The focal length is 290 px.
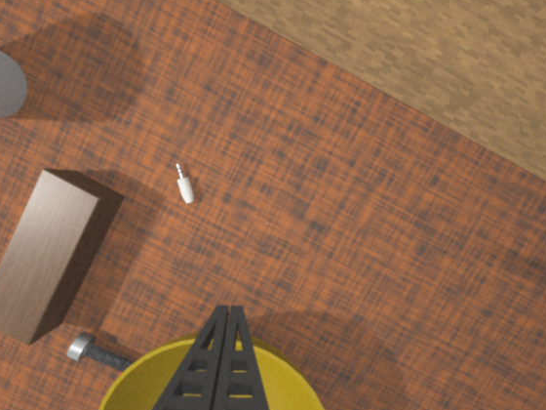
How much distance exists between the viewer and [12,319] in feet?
0.75

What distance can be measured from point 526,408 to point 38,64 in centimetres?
55.6

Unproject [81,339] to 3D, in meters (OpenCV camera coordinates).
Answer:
(-0.172, 0.121, 0.254)

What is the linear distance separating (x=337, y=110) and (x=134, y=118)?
18.0cm

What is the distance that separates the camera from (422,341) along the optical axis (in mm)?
274

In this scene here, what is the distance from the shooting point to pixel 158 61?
0.25 m

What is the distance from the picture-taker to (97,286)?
0.879 feet

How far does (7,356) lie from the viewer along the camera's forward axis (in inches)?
10.71

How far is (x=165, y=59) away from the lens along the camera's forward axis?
0.25m

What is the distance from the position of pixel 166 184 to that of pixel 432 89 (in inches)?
42.30

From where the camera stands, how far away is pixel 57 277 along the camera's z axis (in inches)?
8.92

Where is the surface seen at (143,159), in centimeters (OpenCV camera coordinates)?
(-11.6, -4.0, 26.0)

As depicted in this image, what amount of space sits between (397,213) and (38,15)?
0.36 meters

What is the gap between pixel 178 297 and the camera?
269 mm
